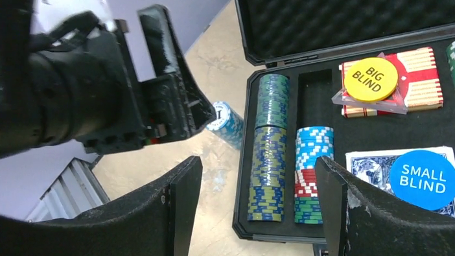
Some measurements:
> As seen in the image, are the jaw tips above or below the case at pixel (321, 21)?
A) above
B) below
B
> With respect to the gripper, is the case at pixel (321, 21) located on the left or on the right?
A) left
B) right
B
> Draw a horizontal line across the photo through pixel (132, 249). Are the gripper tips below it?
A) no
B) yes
A
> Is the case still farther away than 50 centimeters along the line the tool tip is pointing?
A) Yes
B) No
B
